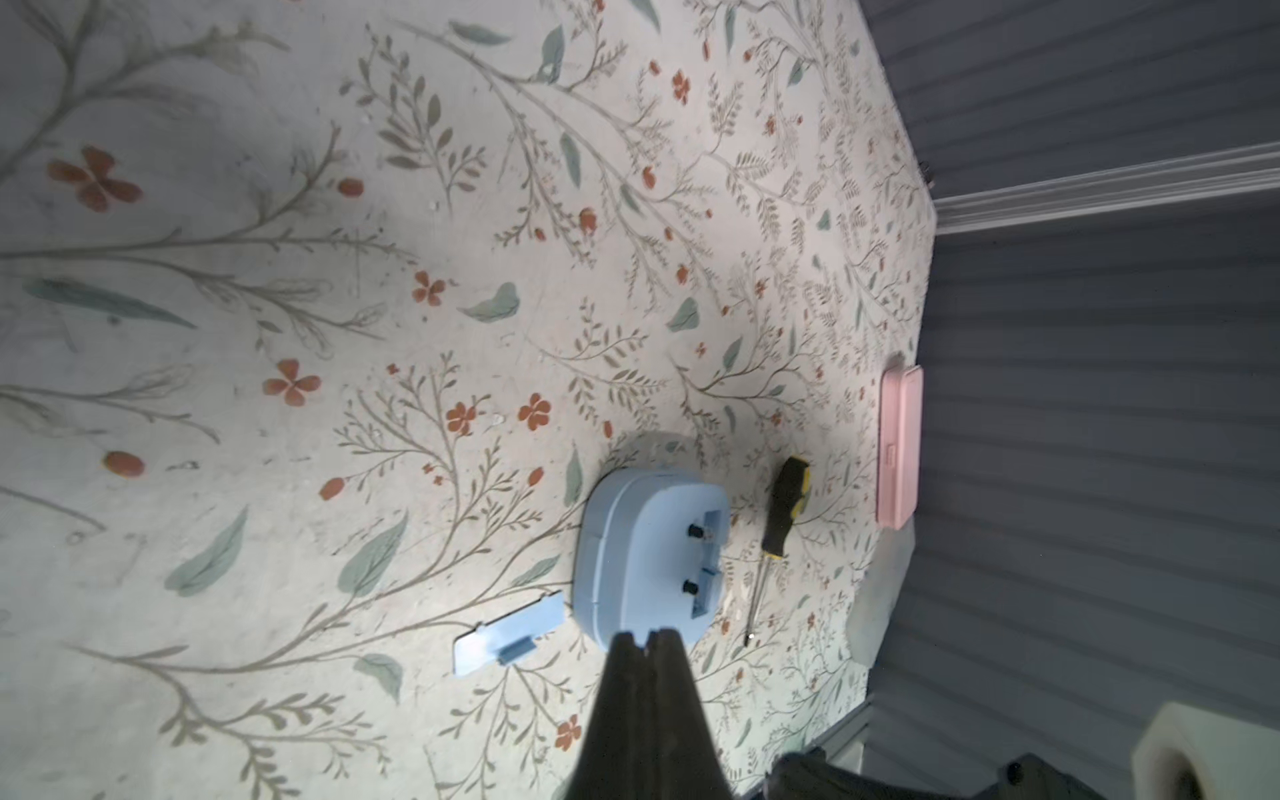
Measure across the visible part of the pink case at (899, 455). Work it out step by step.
Physical size ~ 19.8 cm
Opposite edges: (897, 529), (902, 367)
Apparent size = sqrt((902 - 897)**2 + (529 - 367)**2) = 162 px
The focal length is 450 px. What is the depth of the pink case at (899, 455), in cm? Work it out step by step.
Depth = focal length * physical size / apparent size = 450 * 19.8 / 162 = 55.0 cm
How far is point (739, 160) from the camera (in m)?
0.309
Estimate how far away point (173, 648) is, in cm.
13.0
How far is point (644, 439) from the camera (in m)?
0.266
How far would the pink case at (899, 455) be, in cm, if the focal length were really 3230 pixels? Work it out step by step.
Depth = focal length * physical size / apparent size = 3230 * 19.8 / 162 = 394.8 cm
